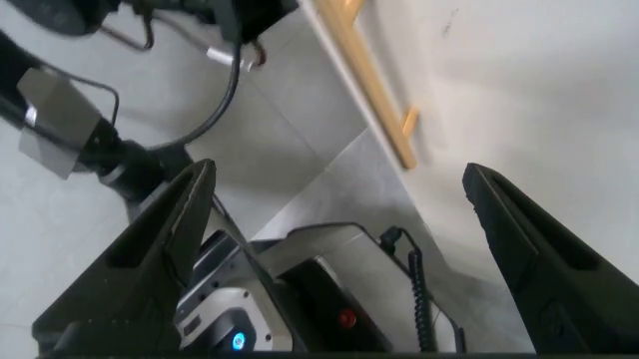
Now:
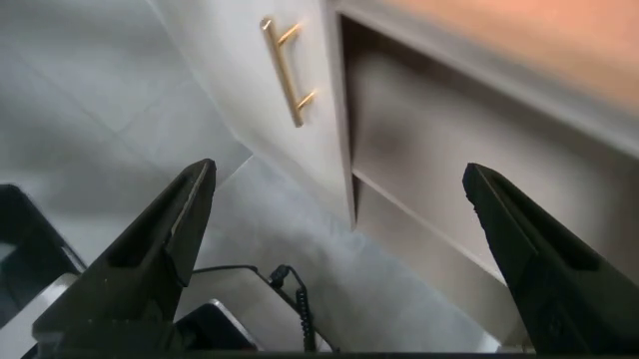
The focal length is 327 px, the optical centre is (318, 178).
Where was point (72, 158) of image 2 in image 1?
[219, 82]
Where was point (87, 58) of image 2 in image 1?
out of view
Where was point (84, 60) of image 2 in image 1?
out of view
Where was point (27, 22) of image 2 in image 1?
out of view
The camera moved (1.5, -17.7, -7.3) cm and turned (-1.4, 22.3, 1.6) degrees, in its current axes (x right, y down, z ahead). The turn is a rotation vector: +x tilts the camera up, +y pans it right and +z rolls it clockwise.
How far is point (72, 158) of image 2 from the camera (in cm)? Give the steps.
In image 1: (219, 82)
Lens distortion: small
With the camera's turn undone = (219, 82) rotated by (1.4, -22.3, -1.6) degrees = (46, 55)
Parallax in y = 55 - 158 = -103 px
Pixels from centre = 55 - 178 = -123 px
Depth = (focal length × move down - pixels from centre × move ahead) / parallax = (327 × (-17.7) - (-123) × (-7.3)) / (-103) = (-5787.9 - 897.9) / (-103) = -6685.8 / (-103) = 64.9 cm
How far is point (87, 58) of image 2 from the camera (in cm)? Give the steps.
In image 1: out of view, so can't triangulate
Depth ≈ 56.7 cm
